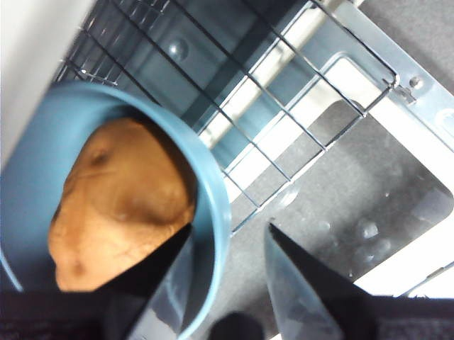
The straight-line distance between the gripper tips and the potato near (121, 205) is 0.046 m.
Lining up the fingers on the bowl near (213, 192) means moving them 0.007 m left and 0.020 m up.
